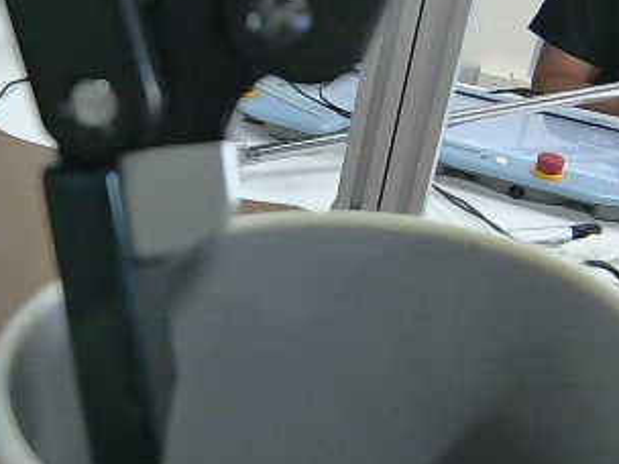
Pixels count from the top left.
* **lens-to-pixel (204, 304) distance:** 14.6 centimeters
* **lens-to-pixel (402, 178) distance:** 65.2 centimeters
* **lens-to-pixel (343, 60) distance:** 10.6 centimeters
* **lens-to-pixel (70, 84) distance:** 10.5 centimeters
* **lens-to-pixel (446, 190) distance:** 101.9 centimeters
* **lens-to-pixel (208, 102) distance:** 11.0 centimeters
